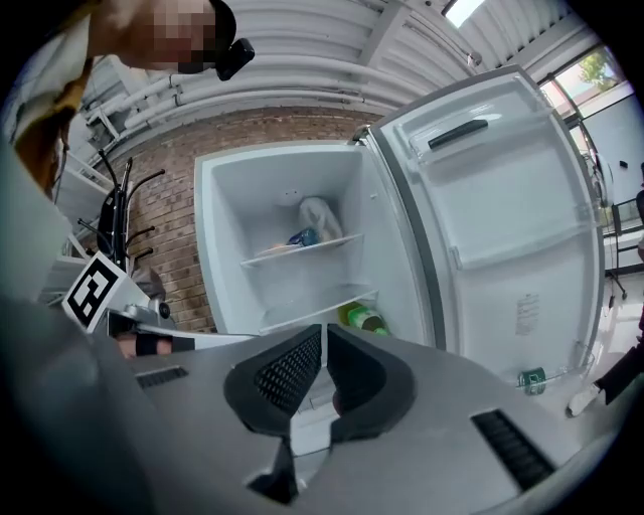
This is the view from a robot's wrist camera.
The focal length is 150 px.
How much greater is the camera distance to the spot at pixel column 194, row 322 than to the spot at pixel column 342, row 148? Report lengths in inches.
10.7 inches

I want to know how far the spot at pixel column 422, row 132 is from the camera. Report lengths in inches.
9.7 inches

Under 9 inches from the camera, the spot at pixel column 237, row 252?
no

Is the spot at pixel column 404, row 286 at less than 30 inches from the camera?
yes

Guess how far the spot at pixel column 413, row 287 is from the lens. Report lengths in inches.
14.1 inches

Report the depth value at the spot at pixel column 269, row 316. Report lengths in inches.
23.1 inches

